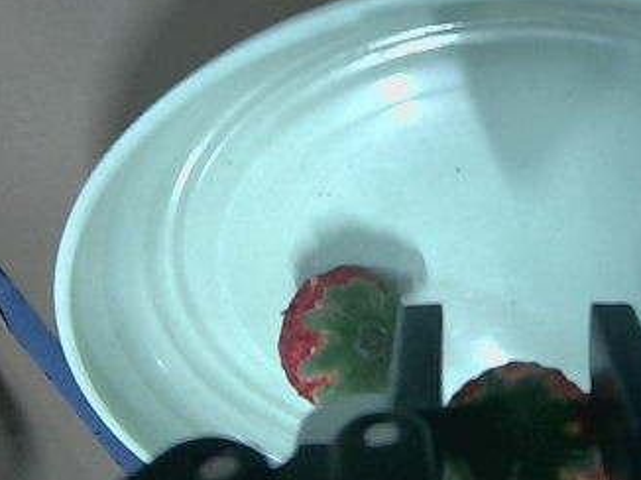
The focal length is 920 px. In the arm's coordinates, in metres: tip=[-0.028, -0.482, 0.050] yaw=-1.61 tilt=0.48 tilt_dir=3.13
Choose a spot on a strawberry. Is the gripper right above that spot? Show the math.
Strawberry: at (524, 473)
Spot straight below the gripper: (520, 354)
Gap right in the image ≈ -0.001 m
Gap up in the image ≈ -0.002 m
Image right, in the arm's axes = (cos(yaw), sin(yaw)) = (cos(-1.61), sin(-1.61)) = (-0.039, -0.999)
Image up, in the arm's axes = (-sin(yaw), cos(yaw)) = (0.999, -0.039)
Move = gap right · image right + gap up · image up = -0.001 · (-0.039, -0.999) + (-0.002) · (0.999, -0.039) = (-0.002, 0.001) m
Target = tip + move = (-0.028, -0.482) + (-0.002, 0.001) = (-0.030, -0.481) m
Distance to move = √((-0.002)² + 0.001²) = 0.002 m
Lined up (within 0.02 m)? 0.002 < 0.02, so yes
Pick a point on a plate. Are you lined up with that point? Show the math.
Plate: at (537, 144)
Spot straight below the gripper: (520, 354)
Gap right in the image ≈ 0.006 m
Gap up in the image ≈ 0.008 m
Image right, in the arm's axes = (cos(yaw), sin(yaw)) = (cos(-1.61), sin(-1.61)) = (-0.039, -0.999)
Image up, in the arm's axes = (-sin(yaw), cos(yaw)) = (0.999, -0.039)
Move = gap right · image right + gap up · image up = 0.006 · (-0.039, -0.999) + 0.008 · (0.999, -0.039) = (0.008, -0.006) m
Target = tip + move = (-0.028, -0.482) + (0.008, -0.006) = (-0.020, -0.488) m
Distance to move = √(0.008² + (-0.006)²) = 0.010 m
Lined up (within 0.02 m)? 0.010 < 0.02, so yes
